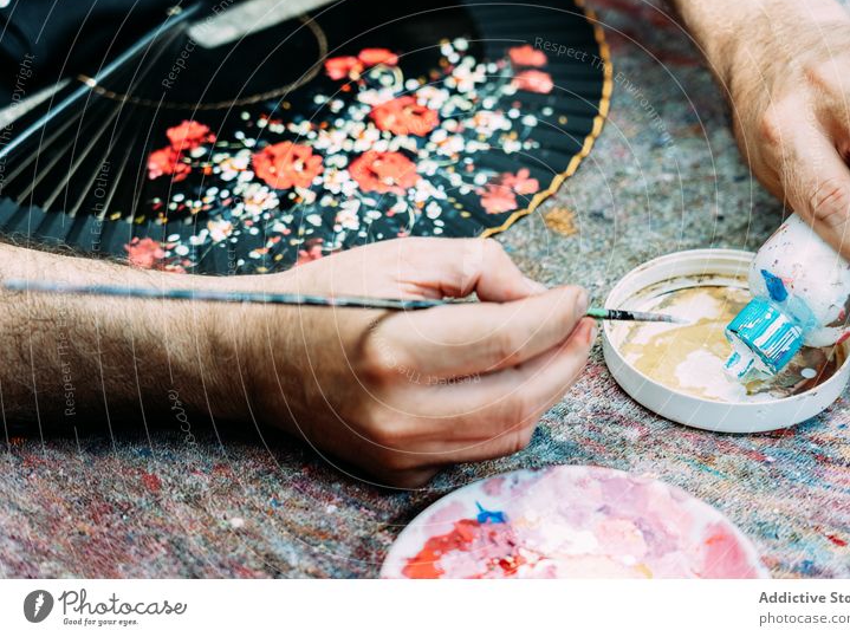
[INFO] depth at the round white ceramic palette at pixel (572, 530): 23 inches.
